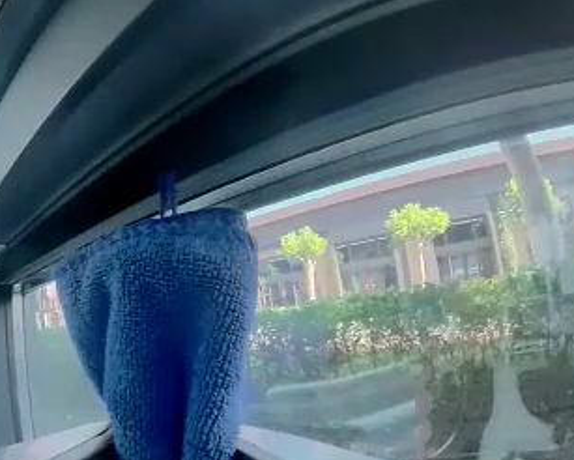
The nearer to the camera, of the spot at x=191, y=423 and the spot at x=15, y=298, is the spot at x=191, y=423.
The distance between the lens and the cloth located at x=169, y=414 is 2.4 inches.
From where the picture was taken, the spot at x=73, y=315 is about 2.8 inches away.
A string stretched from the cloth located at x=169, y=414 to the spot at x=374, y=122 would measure 4.3 inches.
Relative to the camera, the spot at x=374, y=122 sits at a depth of 3.9 inches.
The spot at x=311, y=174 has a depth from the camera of 4.7 inches.
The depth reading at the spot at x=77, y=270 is 3.0 inches.
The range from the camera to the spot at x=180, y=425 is 2.4 inches.
